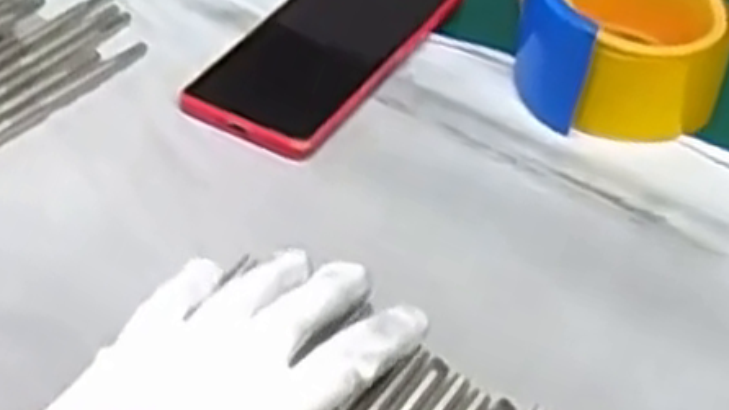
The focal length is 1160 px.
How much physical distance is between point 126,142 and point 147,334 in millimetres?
137

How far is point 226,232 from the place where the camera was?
1.627 ft

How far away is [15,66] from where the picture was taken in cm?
57.4

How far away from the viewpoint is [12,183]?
20.29 inches

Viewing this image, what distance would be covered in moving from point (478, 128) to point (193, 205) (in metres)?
0.142

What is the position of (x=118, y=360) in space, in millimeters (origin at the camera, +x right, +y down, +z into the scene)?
(-88, 56, 415)

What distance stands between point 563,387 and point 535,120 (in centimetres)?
15.5

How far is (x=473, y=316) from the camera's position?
1.545ft

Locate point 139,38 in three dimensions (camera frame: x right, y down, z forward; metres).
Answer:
(-0.117, -0.086, 0.595)

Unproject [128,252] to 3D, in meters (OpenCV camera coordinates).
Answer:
(-0.100, 0.020, 0.488)

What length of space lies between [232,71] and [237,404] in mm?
219

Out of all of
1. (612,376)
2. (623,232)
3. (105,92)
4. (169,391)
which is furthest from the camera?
(105,92)

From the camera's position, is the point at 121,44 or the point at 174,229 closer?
the point at 174,229

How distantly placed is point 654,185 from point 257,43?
207mm

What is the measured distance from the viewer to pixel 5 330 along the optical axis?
0.467 m

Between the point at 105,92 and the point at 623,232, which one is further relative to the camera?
the point at 105,92

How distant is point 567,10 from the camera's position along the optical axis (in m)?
0.529

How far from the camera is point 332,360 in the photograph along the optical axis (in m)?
0.413

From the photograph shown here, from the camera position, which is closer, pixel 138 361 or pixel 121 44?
pixel 138 361

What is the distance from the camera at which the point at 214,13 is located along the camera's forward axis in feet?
2.036

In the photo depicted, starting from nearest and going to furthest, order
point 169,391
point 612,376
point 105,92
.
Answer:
point 169,391 < point 612,376 < point 105,92

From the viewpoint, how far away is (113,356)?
418 millimetres

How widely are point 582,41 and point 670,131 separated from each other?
69mm
